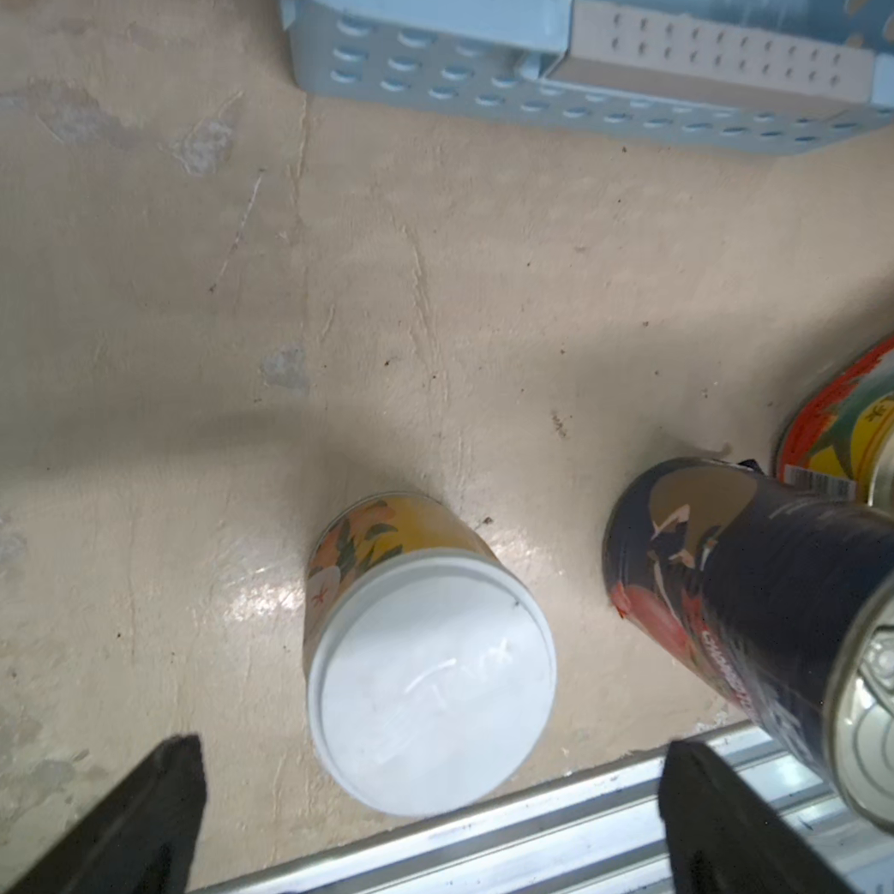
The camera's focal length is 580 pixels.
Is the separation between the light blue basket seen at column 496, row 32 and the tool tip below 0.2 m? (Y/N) Y
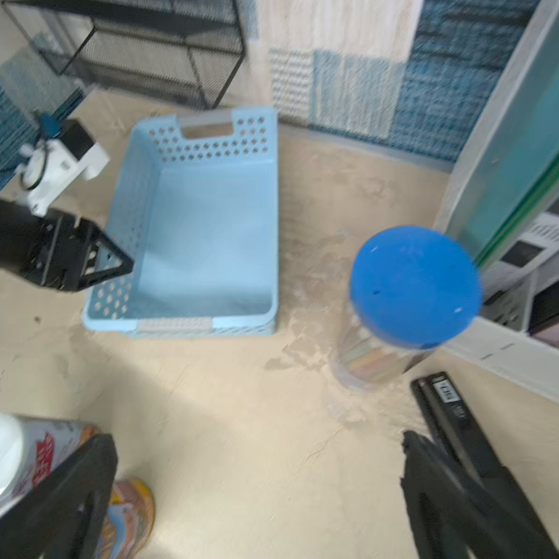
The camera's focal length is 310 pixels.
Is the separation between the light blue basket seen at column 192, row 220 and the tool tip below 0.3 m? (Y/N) N
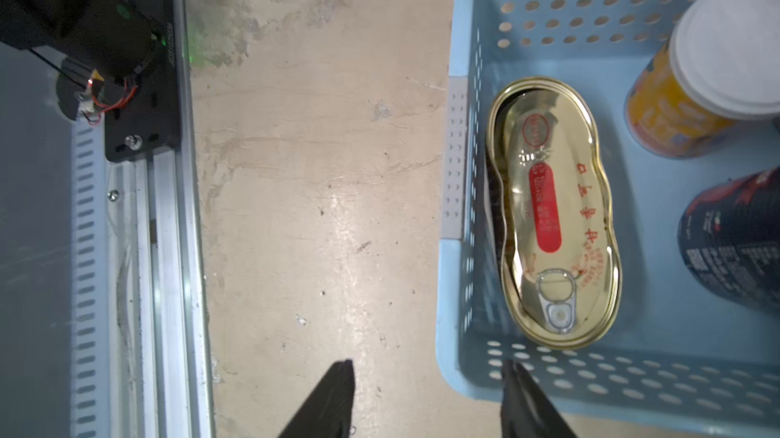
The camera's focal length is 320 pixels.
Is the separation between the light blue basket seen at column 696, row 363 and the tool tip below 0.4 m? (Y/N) Y
